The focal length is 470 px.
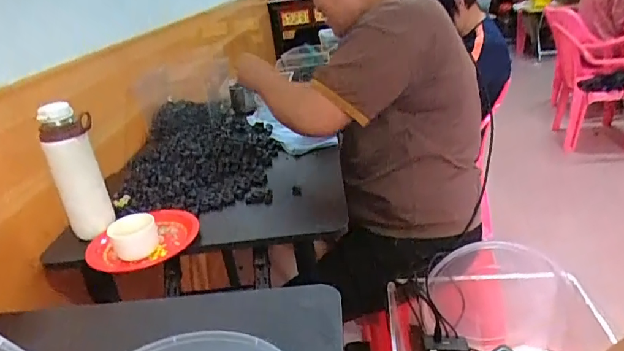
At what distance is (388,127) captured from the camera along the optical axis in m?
0.909

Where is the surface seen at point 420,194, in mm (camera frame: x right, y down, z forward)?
(218, 39, 945)

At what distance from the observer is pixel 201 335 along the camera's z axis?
48.9 cm

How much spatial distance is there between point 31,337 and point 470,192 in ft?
2.616

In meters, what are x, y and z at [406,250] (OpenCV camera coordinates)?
(0.210, 0.168, 1.055)

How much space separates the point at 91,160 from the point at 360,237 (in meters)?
0.545

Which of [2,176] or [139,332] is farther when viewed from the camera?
[2,176]

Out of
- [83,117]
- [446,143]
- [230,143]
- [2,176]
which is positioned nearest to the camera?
[83,117]

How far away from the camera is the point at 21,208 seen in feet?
2.778

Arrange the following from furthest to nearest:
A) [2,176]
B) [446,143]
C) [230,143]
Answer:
[230,143], [446,143], [2,176]

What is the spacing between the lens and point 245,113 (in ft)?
4.415

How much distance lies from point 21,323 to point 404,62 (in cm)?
78.3

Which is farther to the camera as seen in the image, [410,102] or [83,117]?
[410,102]

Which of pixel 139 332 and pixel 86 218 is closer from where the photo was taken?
pixel 139 332

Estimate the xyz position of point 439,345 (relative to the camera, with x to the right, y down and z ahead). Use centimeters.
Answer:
(19.9, 26.7, 74.0)

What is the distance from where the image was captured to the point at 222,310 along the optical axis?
61.5 cm

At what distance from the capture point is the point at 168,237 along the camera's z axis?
2.491ft

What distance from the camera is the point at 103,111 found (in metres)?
1.197

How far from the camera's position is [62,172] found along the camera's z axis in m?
0.743

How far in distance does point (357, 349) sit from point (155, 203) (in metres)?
0.914

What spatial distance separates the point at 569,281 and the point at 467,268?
158 mm

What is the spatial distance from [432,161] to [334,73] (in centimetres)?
27.3

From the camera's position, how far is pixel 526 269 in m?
0.790
